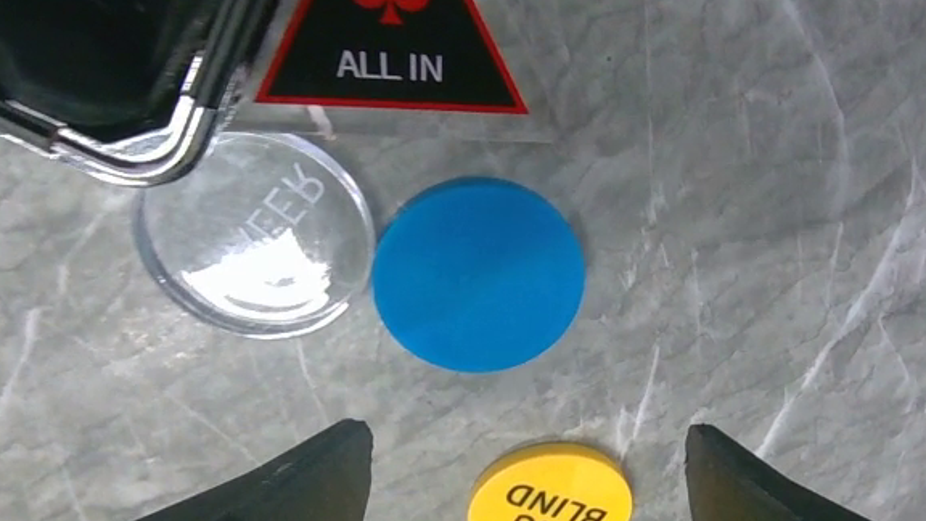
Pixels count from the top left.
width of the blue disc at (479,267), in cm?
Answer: 5.0 cm.
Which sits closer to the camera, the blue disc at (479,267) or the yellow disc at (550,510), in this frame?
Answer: The blue disc.
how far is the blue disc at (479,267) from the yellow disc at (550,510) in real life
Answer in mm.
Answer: 85 mm.
